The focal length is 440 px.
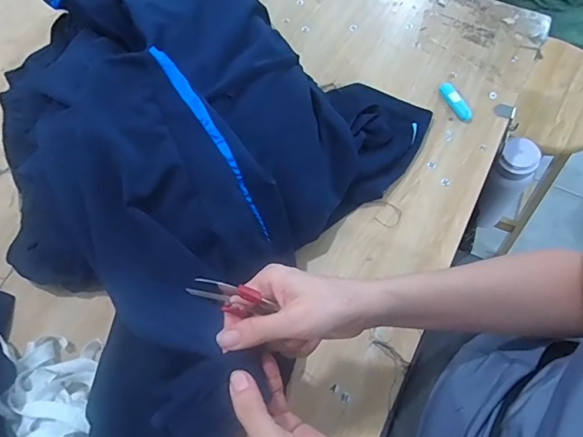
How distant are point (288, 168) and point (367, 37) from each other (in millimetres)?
310

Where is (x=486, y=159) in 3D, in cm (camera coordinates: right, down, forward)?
(27.0, -8.2, 59.5)

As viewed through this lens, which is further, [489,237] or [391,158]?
[489,237]

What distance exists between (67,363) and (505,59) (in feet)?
2.387

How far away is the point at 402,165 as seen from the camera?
578 mm

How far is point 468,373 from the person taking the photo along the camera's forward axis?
0.403 meters

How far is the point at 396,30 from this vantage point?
693 millimetres

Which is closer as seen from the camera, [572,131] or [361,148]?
[361,148]

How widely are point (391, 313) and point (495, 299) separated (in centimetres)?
8.7

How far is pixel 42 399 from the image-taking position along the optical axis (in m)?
0.494

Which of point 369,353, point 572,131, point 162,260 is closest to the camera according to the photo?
point 162,260

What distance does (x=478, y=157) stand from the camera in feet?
1.956

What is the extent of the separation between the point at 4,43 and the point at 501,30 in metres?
0.800

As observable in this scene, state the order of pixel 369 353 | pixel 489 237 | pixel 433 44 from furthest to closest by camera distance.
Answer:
pixel 489 237, pixel 433 44, pixel 369 353

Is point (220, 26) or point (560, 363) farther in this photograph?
point (220, 26)

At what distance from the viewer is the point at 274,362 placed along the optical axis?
0.346m

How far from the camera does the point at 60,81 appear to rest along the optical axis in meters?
0.500

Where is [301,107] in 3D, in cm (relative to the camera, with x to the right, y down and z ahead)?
(1.2, -13.7, 54.3)

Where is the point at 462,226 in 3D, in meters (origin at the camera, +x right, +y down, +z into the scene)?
(0.223, 0.010, 0.562)

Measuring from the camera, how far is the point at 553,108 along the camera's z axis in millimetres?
836

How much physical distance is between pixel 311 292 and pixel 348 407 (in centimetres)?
23.5

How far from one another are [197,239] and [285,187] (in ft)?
0.404

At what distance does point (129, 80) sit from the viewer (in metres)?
0.472
